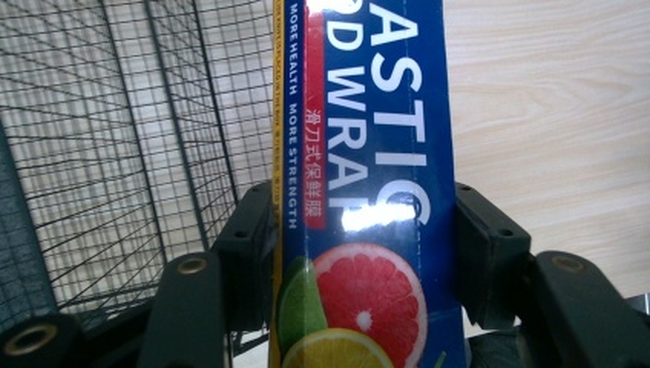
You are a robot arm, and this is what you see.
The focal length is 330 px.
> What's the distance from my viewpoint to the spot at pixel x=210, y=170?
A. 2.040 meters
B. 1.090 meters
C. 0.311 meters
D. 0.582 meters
C
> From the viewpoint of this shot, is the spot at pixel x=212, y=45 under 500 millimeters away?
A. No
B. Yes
B
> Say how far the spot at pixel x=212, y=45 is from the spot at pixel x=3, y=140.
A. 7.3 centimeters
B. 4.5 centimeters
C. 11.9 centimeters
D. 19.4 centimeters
D
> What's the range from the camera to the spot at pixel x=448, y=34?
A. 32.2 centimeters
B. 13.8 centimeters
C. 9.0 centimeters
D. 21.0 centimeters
A
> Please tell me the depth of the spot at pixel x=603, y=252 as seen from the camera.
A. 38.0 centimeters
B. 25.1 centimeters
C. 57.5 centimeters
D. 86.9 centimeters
A
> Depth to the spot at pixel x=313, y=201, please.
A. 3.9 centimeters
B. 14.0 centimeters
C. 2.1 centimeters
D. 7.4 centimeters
D
